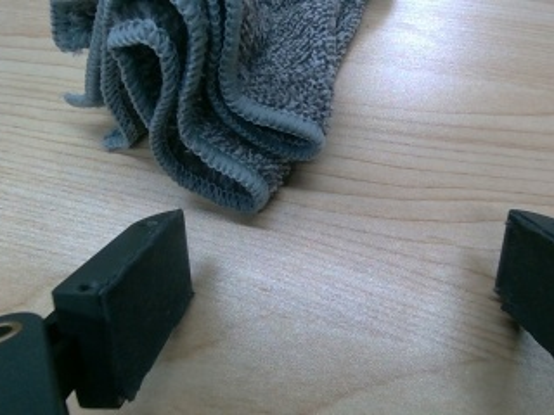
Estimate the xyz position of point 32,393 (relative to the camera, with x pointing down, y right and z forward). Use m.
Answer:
(0.024, -0.031, 0.051)

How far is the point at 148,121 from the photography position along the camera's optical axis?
10.1 centimetres

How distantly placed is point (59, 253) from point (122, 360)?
60mm

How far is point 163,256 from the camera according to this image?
8.0 cm

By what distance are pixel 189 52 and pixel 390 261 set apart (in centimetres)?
7.3

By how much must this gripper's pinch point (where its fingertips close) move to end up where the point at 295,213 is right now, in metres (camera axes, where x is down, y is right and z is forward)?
(-0.005, -0.014, 0.002)

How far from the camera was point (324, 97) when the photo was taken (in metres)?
0.11

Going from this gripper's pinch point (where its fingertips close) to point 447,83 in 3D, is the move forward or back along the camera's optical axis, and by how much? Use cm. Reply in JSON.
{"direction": "forward", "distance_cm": 2.2}

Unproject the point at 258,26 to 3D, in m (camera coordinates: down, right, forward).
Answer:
(-0.052, -0.005, 0.108)

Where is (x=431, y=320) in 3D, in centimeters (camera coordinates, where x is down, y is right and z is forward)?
(3.0, 4.0, 9.4)

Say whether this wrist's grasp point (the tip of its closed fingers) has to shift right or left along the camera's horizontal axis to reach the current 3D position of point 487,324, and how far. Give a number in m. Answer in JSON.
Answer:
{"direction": "right", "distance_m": 0.035}

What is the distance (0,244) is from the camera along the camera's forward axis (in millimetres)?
117

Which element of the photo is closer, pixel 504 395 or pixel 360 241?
pixel 504 395

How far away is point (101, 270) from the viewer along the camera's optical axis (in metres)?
0.07

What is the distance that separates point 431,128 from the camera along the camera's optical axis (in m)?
0.12

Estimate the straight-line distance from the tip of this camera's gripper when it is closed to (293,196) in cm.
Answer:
1.8

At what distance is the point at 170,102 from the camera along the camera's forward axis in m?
0.09

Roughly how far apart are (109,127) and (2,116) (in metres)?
0.04

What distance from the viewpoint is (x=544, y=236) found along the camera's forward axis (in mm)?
68

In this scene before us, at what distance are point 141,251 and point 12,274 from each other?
0.06 metres

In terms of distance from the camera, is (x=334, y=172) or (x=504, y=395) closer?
(x=504, y=395)

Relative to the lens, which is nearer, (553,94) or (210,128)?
(210,128)

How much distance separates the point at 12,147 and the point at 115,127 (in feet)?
0.11

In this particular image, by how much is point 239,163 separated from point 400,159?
5.3 cm

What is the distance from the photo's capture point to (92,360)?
0.07m
